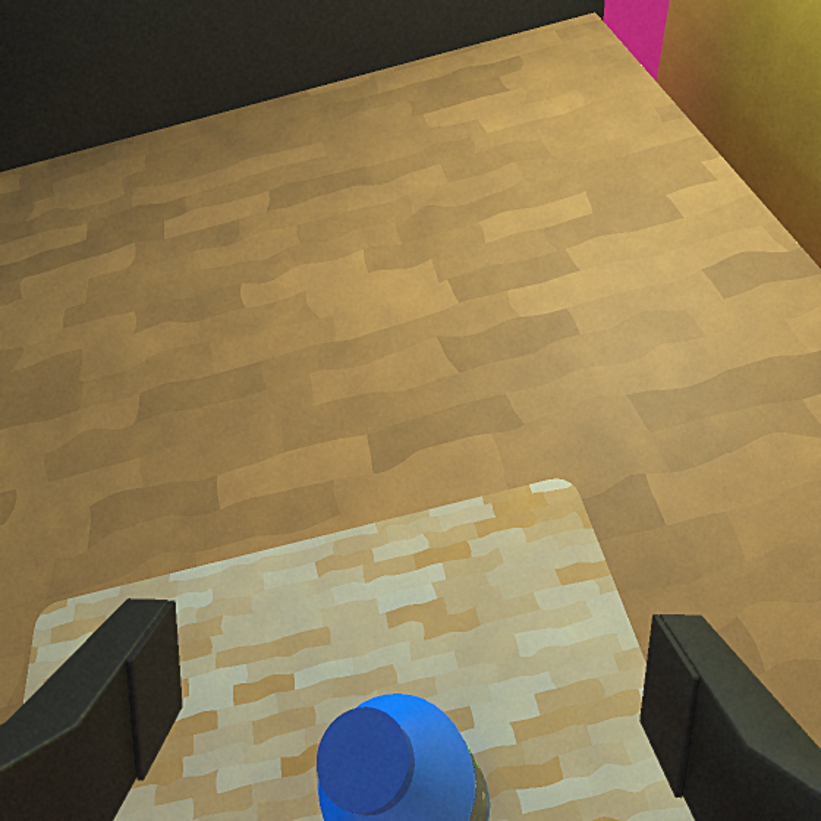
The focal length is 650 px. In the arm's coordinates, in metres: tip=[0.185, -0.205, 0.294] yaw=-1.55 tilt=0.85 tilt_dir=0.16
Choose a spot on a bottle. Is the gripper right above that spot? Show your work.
Bottle: pixel (384, 766)
Going straight down, the gripper lands at: (494, 798)
Gap right in the picture ~ -0.025 m
Gap up in the picture ~ -0.004 m
Picture right, in the arm's axes = (cos(yaw), sin(yaw)) = (cos(-1.55), sin(-1.55)) = (0.021, -1.000)
Picture up, in the arm's axes = (-sin(yaw), cos(yaw)) = (1.000, 0.021)
Move = gap right * picture right + gap up * picture up = -0.025 * (0.021, -1.000) + (-0.004) * (1.000, 0.021) = (-0.005, 0.025) m
Target = tip + move = (0.185, -0.205) + (-0.005, 0.025) = (0.180, -0.180) m
Distance to move = sqrt((-0.005)**2 + 0.025**2) = 0.025 m
Lined up (within 0.02 m)? 0.025 >= 0.02, so no
